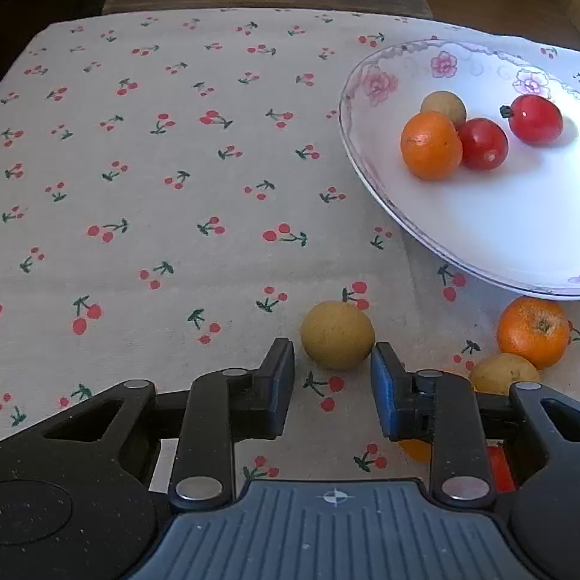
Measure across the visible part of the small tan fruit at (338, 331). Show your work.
True span: about 2.5 cm
Edges: (314, 360), (359, 309)
Span in pixels = sqrt((359 - 314)^2 + (360 - 309)^2) = 68 px
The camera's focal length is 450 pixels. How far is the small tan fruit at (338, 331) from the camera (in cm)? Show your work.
Depth = focal length * true span / span in pixels = 450 * 2.5 / 68 = 16.5 cm
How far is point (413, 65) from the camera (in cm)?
26.0
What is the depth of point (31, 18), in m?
0.324
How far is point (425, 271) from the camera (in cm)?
20.7
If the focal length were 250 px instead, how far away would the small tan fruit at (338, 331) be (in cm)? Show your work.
Depth = focal length * true span / span in pixels = 250 * 2.5 / 68 = 9.2 cm
